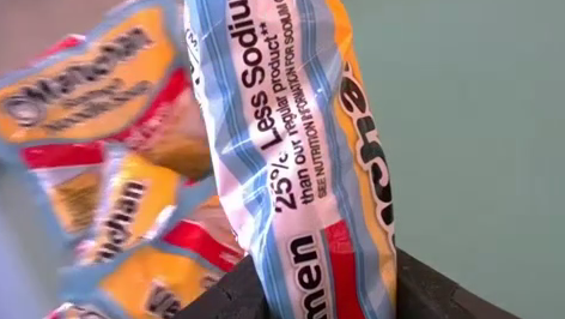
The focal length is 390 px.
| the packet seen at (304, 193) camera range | 64 millimetres |
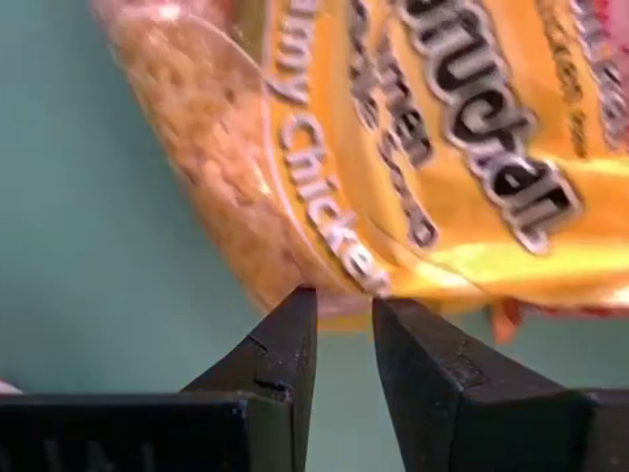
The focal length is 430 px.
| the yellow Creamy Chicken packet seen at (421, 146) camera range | 95 millimetres |
